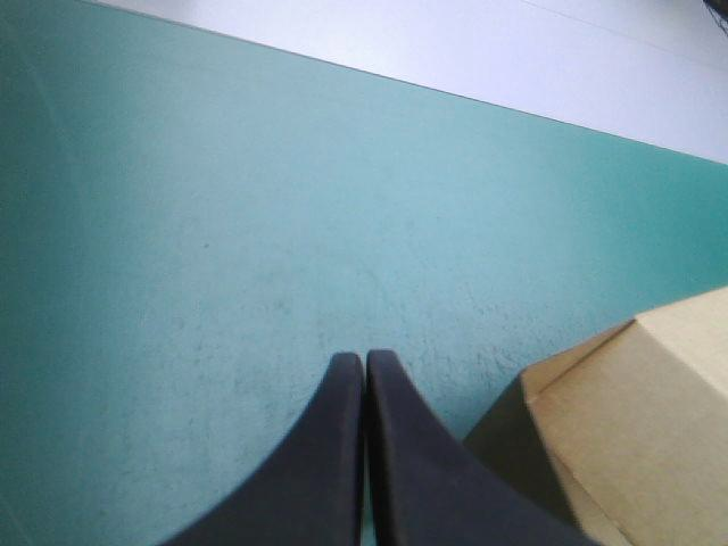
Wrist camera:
[INFO] distant one of point (36,25), point (567,129): Point (567,129)
[INFO] point (163,504)-point (334,452) closer to camera: Point (334,452)
[INFO] closer to camera (point (430,360) vs point (173,429)): Point (173,429)
[INFO] camera-to-point (422,511) distance: 64 millimetres
